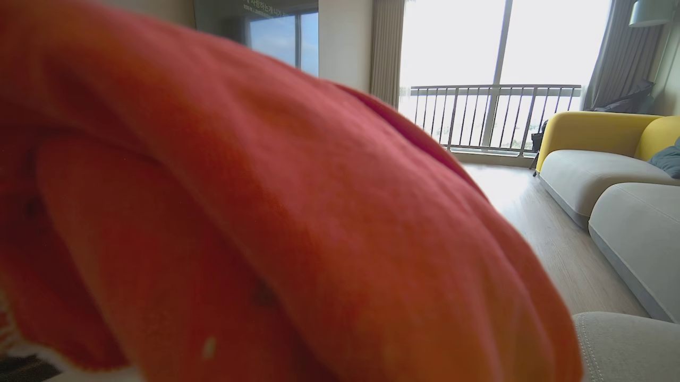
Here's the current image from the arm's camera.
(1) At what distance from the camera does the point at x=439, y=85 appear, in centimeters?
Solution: 301.5 cm
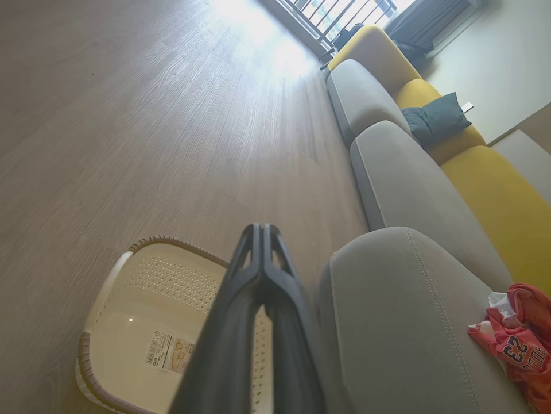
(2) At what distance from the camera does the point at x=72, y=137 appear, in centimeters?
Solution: 57.6 cm
